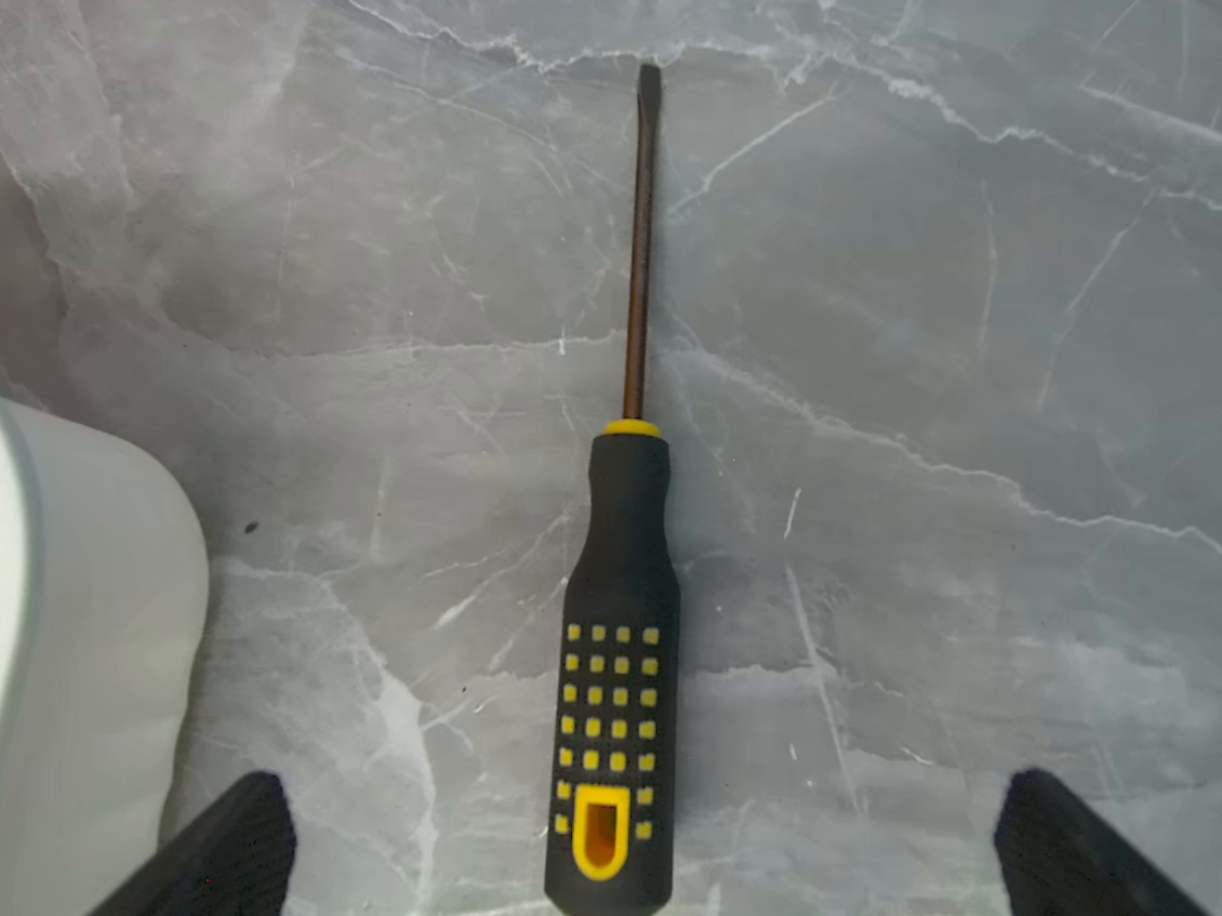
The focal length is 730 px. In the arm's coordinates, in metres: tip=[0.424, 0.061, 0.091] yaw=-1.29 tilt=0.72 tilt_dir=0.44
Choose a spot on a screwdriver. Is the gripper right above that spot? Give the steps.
Screwdriver: at (611, 767)
Going straight down, the gripper lands at: (701, 714)
Error right in the picture ~ -0.016 m
Error up in the picture ~ -0.006 m
Picture right, in the arm's axes = (cos(yaw), sin(yaw)) = (cos(-1.29), sin(-1.29)) = (0.277, -0.961)
Picture up, in the arm's axes = (-sin(yaw), cos(yaw)) = (0.961, 0.277)
Move = error right * picture right + error up * picture up = -0.016 * (0.277, -0.961) + (-0.006) * (0.961, 0.277) = (-0.010, 0.014) m
Goal = tip + move = (0.424, 0.061) + (-0.010, 0.014) = (0.414, 0.075) m
Distance to move = sqrt((-0.010)**2 + 0.014**2) = 0.017 m
Lined up (within 0.02 m)? 0.017 < 0.02, so yes
